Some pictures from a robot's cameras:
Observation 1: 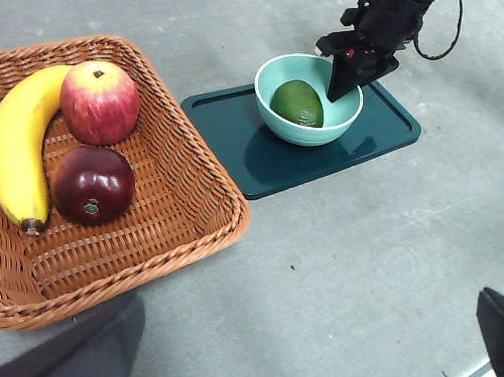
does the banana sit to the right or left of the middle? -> left
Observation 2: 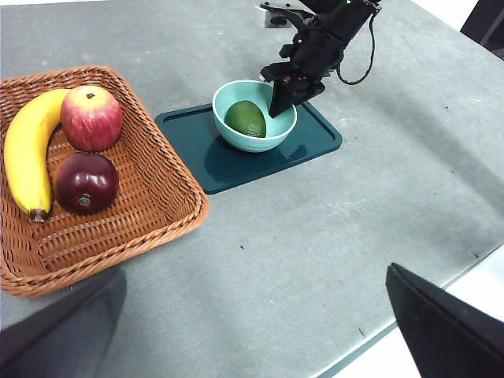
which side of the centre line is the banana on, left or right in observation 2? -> left
